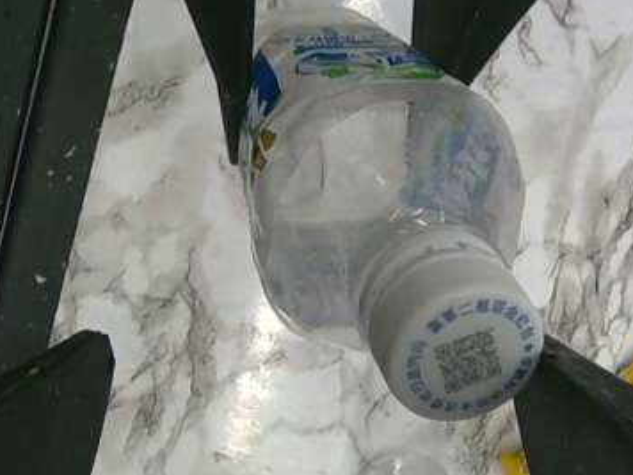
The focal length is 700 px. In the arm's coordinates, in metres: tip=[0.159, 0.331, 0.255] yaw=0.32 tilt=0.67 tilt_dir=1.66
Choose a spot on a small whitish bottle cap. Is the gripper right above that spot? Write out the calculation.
Small whitish bottle cap: pixel (456, 337)
Going straight down, the gripper lands at: (297, 320)
Gap right in the image ≈ 0.021 m
Gap up in the image ≈ 0.011 m, ignoring height (the point only appears below the landing spot because of the viewpoint)
Image right, in the arm's axes = (cos(yaw), sin(yaw)) = (cos(0.32), sin(0.32)) = (0.949, 0.315)
Image up, in the arm's axes = (-sin(yaw), cos(yaw)) = (-0.315, 0.949)
Move = gap right * image right + gap up * image up = 0.021 * (0.949, 0.315) + 0.011 * (-0.315, 0.949) = (0.016, 0.017) m
Goal = tip + move = (0.159, 0.331) + (0.016, 0.017) = (0.175, 0.348) m
Distance to move = sqrt(0.016^2 + 0.017^2) = 0.023 m
Lined up (within 0.02 m)? 0.023 >= 0.02, so no
